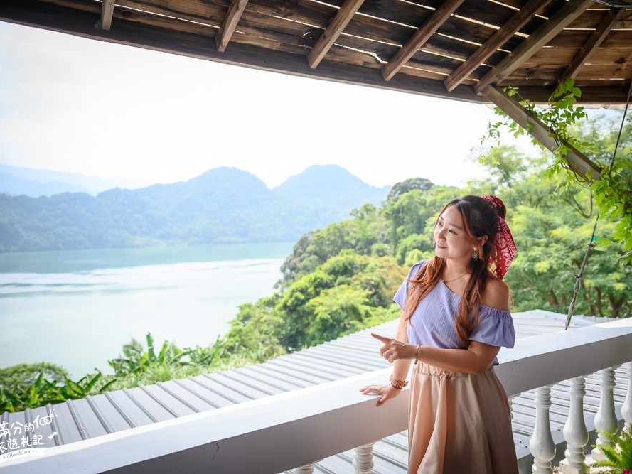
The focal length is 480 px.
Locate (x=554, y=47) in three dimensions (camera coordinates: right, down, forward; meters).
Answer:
(1.32, -1.04, 2.64)

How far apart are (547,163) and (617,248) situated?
2825mm

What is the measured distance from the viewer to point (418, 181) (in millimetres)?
22489

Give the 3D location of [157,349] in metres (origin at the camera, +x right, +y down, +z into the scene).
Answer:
(-7.59, 5.38, 22.95)

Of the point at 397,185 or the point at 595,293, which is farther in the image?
the point at 397,185

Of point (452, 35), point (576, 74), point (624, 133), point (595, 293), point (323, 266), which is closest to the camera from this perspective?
point (452, 35)

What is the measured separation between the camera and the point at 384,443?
307cm

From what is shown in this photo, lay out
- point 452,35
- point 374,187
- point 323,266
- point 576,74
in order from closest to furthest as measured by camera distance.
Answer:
point 452,35 < point 576,74 < point 323,266 < point 374,187

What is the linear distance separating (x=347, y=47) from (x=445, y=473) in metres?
1.91

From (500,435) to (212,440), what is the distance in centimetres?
73

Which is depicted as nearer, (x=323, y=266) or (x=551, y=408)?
(x=551, y=408)

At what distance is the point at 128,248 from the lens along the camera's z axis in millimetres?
32185

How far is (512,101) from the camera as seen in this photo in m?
2.72

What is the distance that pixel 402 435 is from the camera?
3.35 metres

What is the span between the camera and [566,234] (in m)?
10.8

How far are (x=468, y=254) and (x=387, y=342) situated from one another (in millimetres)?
380

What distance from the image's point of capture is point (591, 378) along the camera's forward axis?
3.75 metres

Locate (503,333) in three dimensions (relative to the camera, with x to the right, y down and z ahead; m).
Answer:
(0.45, 0.23, 1.16)

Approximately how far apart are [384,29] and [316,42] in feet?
1.13

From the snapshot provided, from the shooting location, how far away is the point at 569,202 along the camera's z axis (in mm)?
11658

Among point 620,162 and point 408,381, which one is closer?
point 408,381

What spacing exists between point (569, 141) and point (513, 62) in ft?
1.72

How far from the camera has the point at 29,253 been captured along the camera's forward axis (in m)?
28.2
